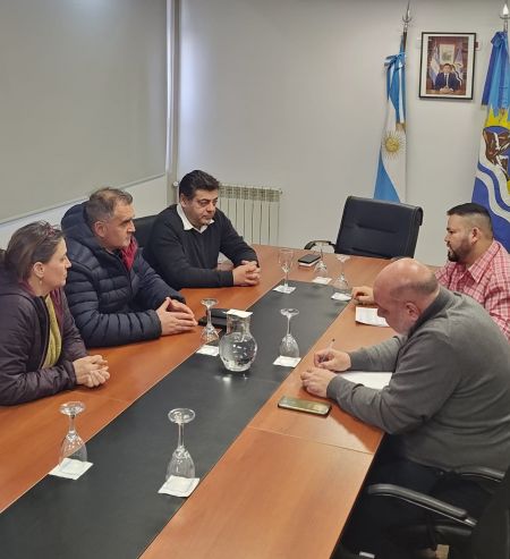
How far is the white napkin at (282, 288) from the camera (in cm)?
365.4
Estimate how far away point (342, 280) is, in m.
3.633
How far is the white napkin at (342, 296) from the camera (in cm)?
354.9
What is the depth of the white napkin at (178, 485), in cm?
186.3
